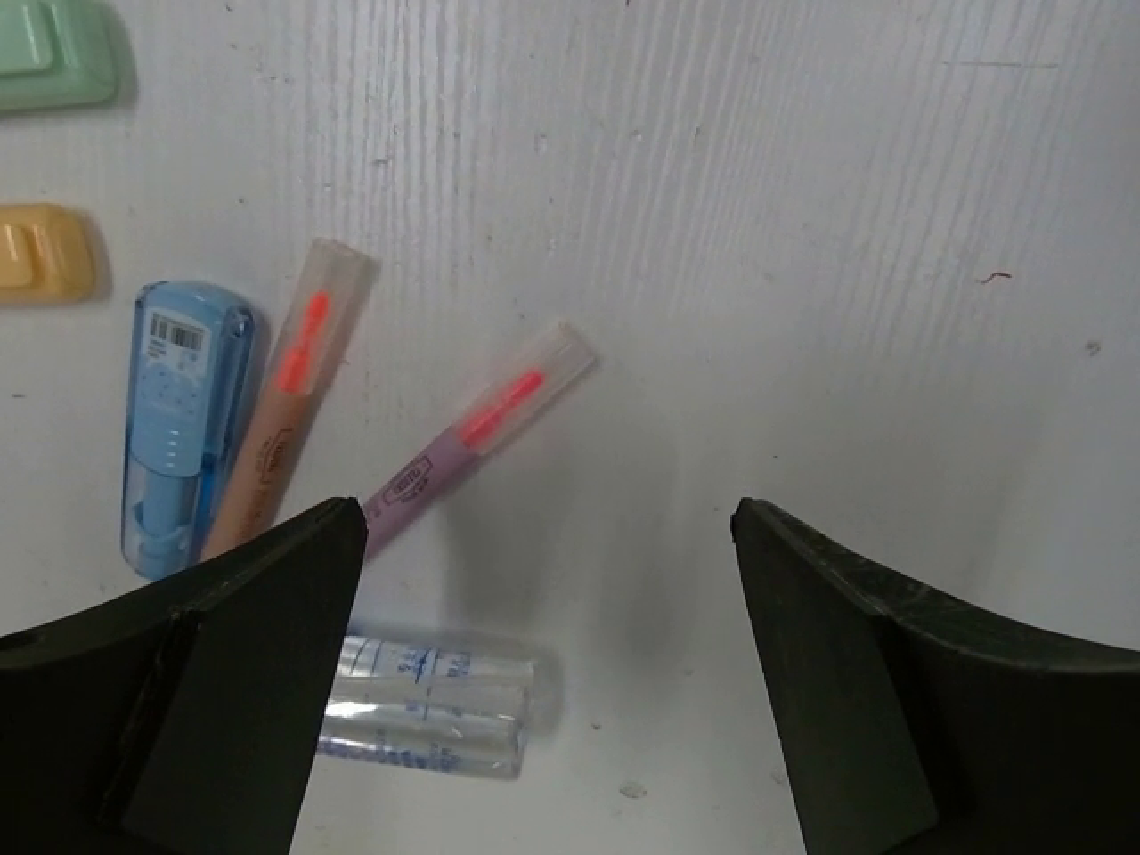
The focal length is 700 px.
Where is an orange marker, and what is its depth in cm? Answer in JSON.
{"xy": [275, 439], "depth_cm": 18.0}
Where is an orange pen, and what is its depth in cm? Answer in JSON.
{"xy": [285, 401], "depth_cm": 17.6}
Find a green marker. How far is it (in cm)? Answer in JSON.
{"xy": [54, 54], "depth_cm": 15.0}
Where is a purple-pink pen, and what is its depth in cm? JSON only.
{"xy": [476, 433], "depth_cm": 18.1}
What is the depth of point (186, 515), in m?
0.186
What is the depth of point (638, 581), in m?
0.196
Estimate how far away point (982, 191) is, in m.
0.160
